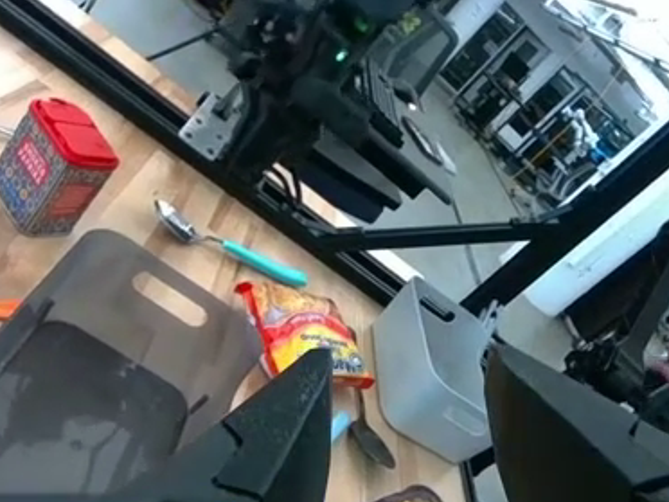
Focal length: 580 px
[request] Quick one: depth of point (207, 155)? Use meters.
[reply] approximately 0.702 m
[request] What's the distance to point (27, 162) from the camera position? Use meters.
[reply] approximately 0.440 m
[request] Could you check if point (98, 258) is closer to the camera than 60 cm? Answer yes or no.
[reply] yes
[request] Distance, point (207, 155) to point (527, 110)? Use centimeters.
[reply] approximately 494.8 cm
